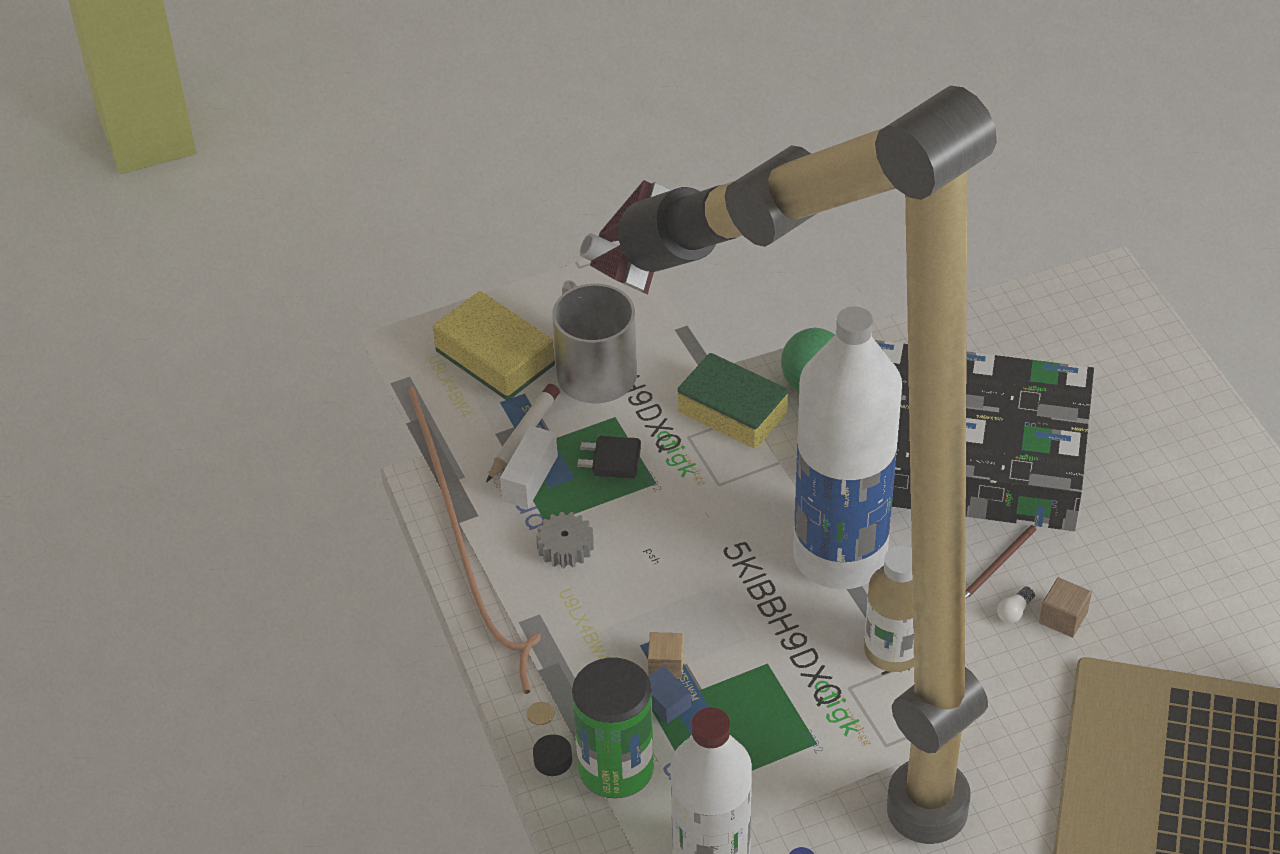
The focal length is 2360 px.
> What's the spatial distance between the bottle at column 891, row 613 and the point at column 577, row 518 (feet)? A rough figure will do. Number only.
1
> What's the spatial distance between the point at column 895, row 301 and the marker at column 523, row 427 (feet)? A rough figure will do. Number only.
4
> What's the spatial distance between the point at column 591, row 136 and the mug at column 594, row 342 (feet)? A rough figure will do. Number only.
5
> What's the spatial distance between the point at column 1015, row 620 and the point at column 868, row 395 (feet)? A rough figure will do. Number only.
1
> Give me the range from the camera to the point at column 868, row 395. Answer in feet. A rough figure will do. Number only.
7
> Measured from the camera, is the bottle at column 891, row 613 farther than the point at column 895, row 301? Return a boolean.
false
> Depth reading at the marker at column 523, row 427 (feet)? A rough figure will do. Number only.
8
